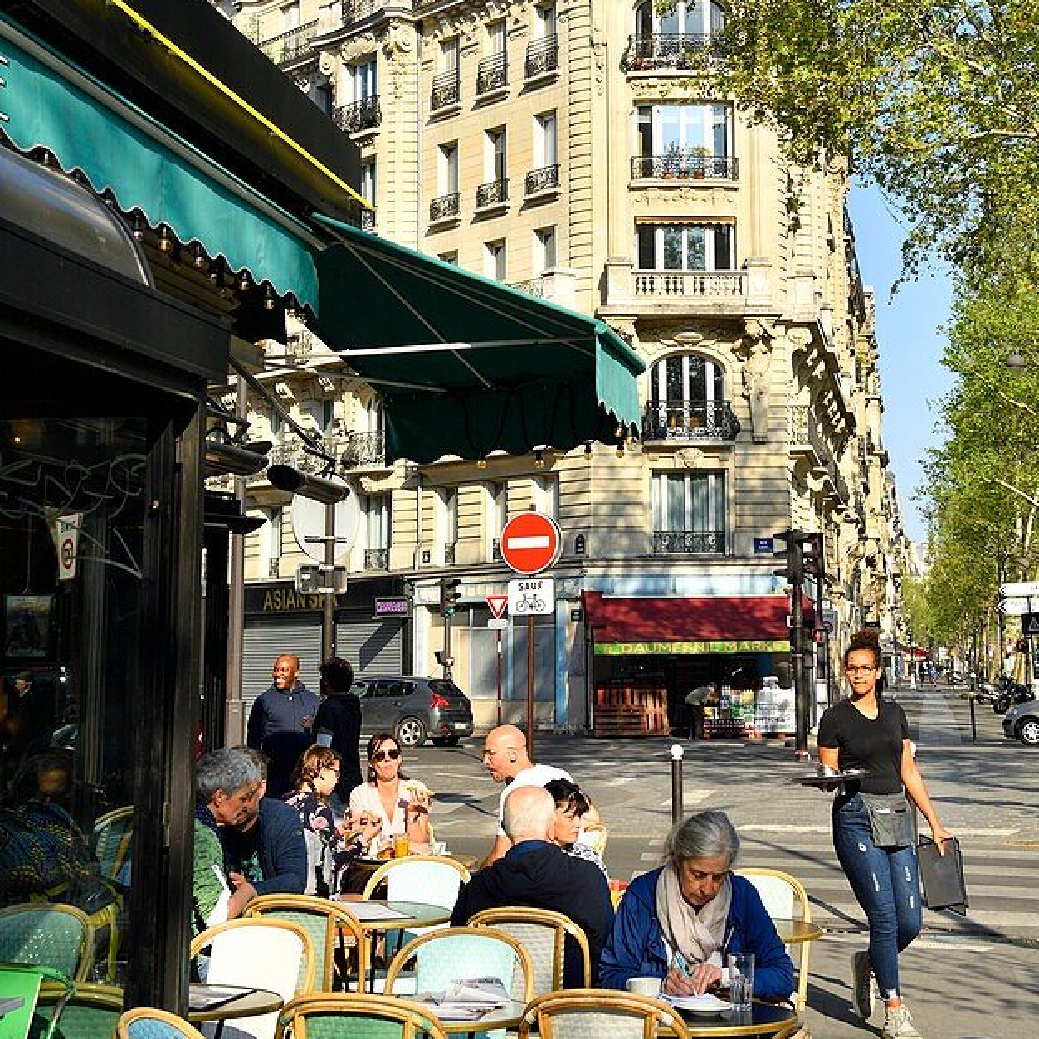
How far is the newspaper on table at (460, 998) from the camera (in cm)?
623.4
